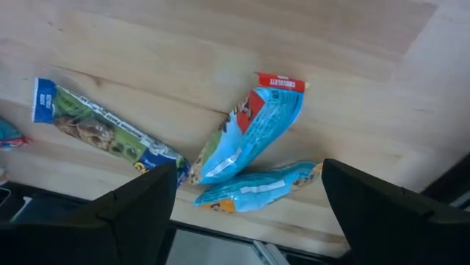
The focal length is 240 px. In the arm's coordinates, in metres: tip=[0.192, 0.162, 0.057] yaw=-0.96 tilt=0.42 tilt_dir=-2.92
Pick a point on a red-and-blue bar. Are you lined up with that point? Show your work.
Red-and-blue bar: pixel (252, 132)
Going straight down, the gripper lands at: (265, 113)
Gap right in the picture: about -0.006 m
Gap up in the picture: about -0.015 m
Picture right, in the arm's axes = (cos(yaw), sin(yaw)) = (cos(-0.96), sin(-0.96)) = (0.574, -0.819)
Picture up, in the arm's axes = (-sin(yaw), cos(yaw)) = (0.819, 0.574)
Move = gap right * picture right + gap up * picture up = -0.006 * (0.574, -0.819) + (-0.015) * (0.819, 0.574) = (-0.016, -0.004) m
Goal = tip + move = (0.192, 0.162) + (-0.016, -0.004) = (0.176, 0.158) m
Distance to move = sqrt((-0.016)^2 + (-0.004)^2) = 0.016 m
Lined up (within 0.02 m)? 0.016 < 0.02, so yes
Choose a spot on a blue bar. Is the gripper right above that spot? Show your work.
Blue bar: pixel (256, 187)
Going straight down, the gripper lands at: (265, 113)
Gap right in the picture: about 0.001 m
Gap up in the picture: about -0.072 m
Picture right, in the arm's axes = (cos(yaw), sin(yaw)) = (cos(-0.96), sin(-0.96)) = (0.574, -0.819)
Picture up, in the arm's axes = (-sin(yaw), cos(yaw)) = (0.819, 0.574)
Move = gap right * picture right + gap up * picture up = 0.001 * (0.574, -0.819) + (-0.072) * (0.819, 0.574) = (-0.058, -0.042) m
Goal = tip + move = (0.192, 0.162) + (-0.058, -0.042) = (0.134, 0.120) m
Distance to move = sqrt((-0.058)^2 + (-0.042)^2) = 0.072 m
Lined up (within 0.02 m)? 0.072 >= 0.02, so no
